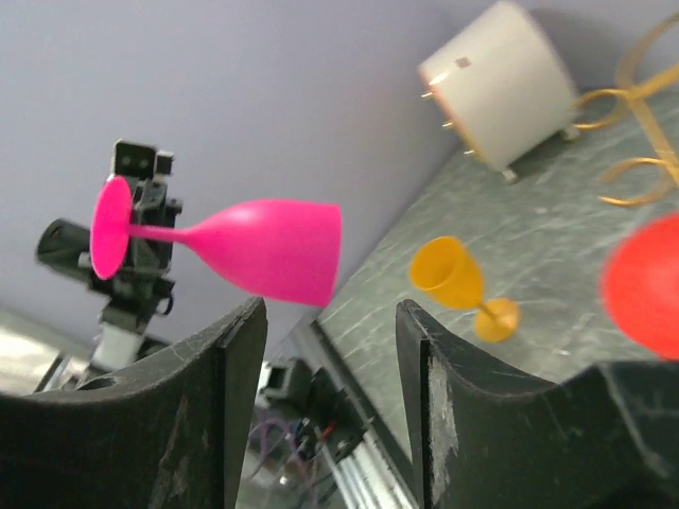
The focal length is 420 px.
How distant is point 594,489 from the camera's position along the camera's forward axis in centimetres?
3.4

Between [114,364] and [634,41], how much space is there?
0.887 m

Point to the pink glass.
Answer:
(265, 249)

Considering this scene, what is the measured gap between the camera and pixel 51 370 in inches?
38.14

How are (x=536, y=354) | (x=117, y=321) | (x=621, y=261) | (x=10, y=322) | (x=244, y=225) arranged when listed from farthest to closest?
(x=10, y=322)
(x=536, y=354)
(x=117, y=321)
(x=244, y=225)
(x=621, y=261)

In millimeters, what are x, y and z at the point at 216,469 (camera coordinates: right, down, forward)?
(-28, 47, 89)

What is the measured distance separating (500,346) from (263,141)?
58.2 cm

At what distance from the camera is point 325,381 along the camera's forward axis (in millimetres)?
812

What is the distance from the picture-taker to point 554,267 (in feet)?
2.023

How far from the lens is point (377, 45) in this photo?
85.9cm

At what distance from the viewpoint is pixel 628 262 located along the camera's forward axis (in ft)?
0.639

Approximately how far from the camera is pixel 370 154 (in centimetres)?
93.5

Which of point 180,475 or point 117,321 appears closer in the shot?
point 180,475

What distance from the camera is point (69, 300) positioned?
2.650ft

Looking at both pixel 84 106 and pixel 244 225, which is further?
pixel 84 106

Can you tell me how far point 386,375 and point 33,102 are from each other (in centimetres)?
75.1

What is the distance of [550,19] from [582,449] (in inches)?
34.06

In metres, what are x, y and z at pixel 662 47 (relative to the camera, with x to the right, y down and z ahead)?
(0.468, -0.304, 0.614)
